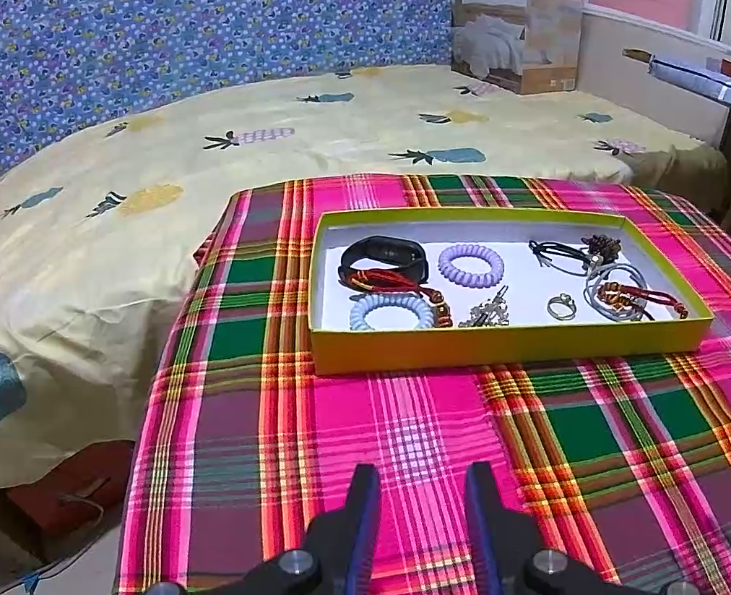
What's the distance to the plaid cloth at (427,429) from the camera position?
Answer: 22.5cm
What's the z-distance of the pineapple sheet at (210,155) from the camera?
Answer: 83.3cm
I'd like to know the distance between the cardboard box at (521,24) and the plaid cloth at (427,429).
Answer: 144.2cm
The yellow tray at (506,348) — depth?
Answer: 24.9cm
What is the depth value of point (407,447)?
Answer: 21.7cm
depth check: the cardboard box at (521,24) beyond point (90,433)? (Y/N)
Answer: Y
From the camera's point of view, is point (347,468) more than 30cm away? (Y/N)
Answer: N
what is distance between point (407,447) and the yellow tray at (506,348)
Answer: 8.5cm
